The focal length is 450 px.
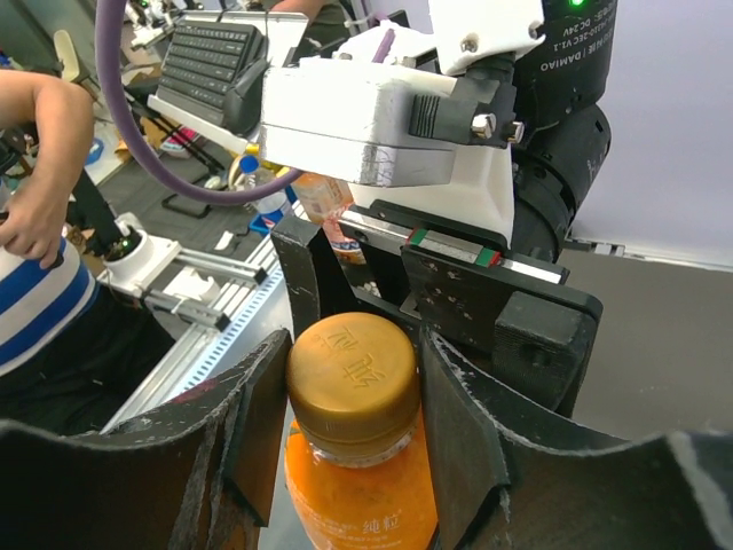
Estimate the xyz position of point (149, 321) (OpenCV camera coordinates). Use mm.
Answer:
(-520, 102, 1070)

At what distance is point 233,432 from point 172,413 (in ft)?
0.038

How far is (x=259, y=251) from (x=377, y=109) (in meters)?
0.909

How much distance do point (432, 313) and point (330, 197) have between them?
740 millimetres

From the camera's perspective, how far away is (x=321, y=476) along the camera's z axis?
0.141 m

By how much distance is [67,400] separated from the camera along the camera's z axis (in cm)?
91.9

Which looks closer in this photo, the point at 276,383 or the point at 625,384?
the point at 276,383

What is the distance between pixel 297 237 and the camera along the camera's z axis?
0.158 m

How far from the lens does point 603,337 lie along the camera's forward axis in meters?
0.599

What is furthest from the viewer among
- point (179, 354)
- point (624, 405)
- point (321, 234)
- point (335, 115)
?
point (179, 354)

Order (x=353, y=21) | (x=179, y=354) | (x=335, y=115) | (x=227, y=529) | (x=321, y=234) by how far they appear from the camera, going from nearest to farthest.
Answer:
(x=227, y=529)
(x=335, y=115)
(x=321, y=234)
(x=353, y=21)
(x=179, y=354)

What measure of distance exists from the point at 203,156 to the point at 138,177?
80.1cm

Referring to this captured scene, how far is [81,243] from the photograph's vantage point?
0.974 metres

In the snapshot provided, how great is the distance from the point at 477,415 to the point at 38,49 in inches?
206.77

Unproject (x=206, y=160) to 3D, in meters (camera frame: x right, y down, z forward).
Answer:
(-1.069, -0.788, 2.993)

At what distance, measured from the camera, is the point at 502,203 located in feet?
0.424

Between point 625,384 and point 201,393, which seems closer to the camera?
point 201,393

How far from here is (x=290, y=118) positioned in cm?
10.7

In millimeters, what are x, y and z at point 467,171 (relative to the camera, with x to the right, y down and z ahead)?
(28, -30, 124)

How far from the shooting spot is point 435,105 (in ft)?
0.310

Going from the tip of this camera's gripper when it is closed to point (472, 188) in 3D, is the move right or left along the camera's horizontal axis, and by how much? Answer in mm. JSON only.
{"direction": "right", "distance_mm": 34}

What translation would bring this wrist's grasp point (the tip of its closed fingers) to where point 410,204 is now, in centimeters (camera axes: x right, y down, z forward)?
(1.8, -4.5, 0.1)

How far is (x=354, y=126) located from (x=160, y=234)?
293.1 cm

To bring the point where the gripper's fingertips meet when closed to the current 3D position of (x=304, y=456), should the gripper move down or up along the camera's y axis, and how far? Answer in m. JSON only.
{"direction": "down", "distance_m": 0.038}

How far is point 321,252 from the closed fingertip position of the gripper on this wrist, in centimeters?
3.5

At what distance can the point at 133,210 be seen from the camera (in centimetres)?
309.7

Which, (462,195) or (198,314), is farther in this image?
(198,314)
